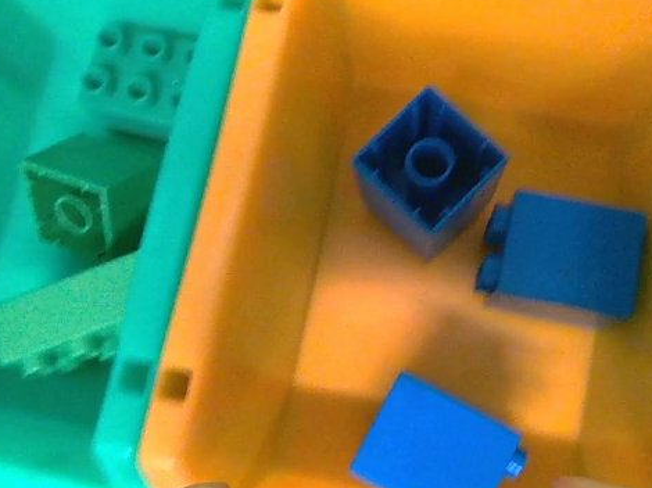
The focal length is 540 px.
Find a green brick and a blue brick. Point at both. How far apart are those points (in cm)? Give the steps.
Green brick: at (58, 327), depth ≈ 16.3 cm
Blue brick: at (434, 452), depth ≈ 15.0 cm
Offset across the image ≈ 11.8 cm
Depth offset = 16.3 − 15.0 = 1.3 cm
Total distance = √(offset across the image² + depth offset²) = √(11.8² + 1.3²) = 11.9 cm
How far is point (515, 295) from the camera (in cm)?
15.7
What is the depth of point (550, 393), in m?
0.181
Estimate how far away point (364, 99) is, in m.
0.194
